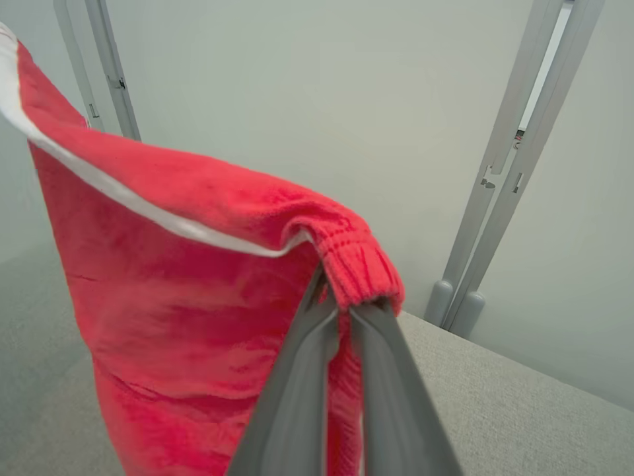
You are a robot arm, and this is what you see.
<question>Let me check the distance from the surface at (44, 363) to the surface at (455, 27).
A. 67.4 centimetres
B. 271.4 centimetres
C. 135.3 centimetres</question>
<answer>A</answer>
<question>How far do you reckon the surface at (29, 373) is from the surface at (456, 261)?
A. 137.6 centimetres
B. 66.3 centimetres</question>
<answer>B</answer>
<question>Estimate how far from the lens the surface at (29, 373) is.
A. 55.9 centimetres
B. 34.0 centimetres
C. 12.5 centimetres
D. 20.6 centimetres</question>
<answer>B</answer>
<question>What is the distance between the camera and the surface at (44, 363)?
A. 34.9 centimetres
B. 19.6 centimetres</question>
<answer>A</answer>
<question>camera distance: the surface at (456, 261) less than the surface at (469, 396)?
A. Yes
B. No</question>
<answer>B</answer>
